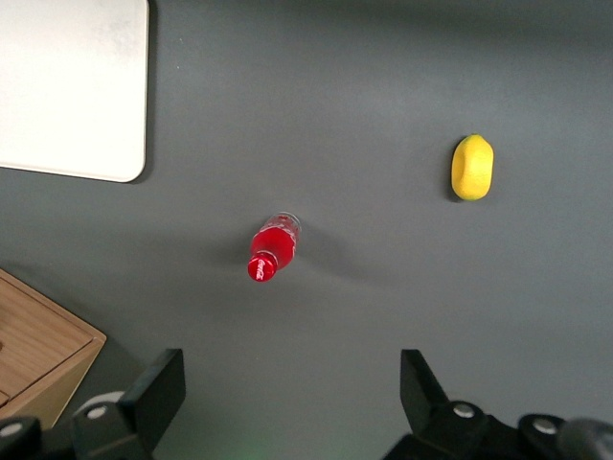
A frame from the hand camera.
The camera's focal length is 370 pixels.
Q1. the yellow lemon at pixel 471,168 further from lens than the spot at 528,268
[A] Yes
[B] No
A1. B

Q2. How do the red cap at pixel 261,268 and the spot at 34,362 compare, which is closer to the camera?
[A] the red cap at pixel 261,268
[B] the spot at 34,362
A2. A

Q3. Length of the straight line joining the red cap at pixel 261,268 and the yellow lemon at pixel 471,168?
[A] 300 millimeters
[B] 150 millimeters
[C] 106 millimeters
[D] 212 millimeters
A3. A

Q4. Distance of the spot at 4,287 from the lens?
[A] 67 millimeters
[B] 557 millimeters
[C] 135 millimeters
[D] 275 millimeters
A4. B

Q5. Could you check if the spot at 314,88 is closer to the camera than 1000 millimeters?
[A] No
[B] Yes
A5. B

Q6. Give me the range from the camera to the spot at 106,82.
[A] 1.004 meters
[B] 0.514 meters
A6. B

